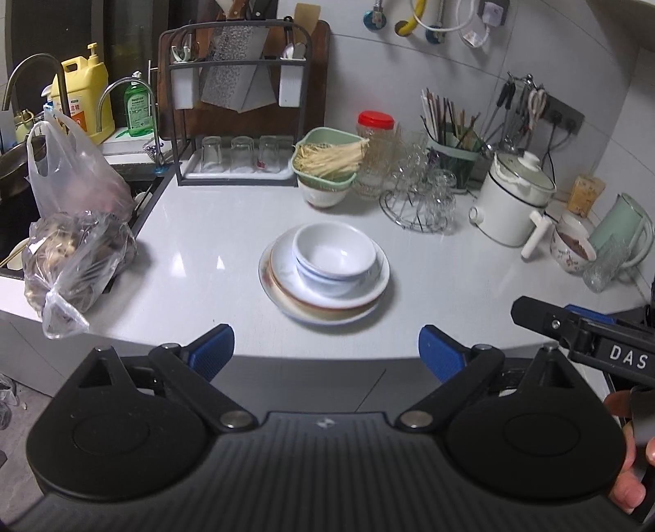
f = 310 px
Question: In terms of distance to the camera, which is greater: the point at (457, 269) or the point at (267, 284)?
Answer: the point at (457, 269)

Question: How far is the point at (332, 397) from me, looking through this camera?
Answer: 49.3 cm

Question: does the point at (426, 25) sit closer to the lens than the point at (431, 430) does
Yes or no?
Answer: no

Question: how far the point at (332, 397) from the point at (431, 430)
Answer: 48.1 cm

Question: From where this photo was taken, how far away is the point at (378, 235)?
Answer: 60.9 cm

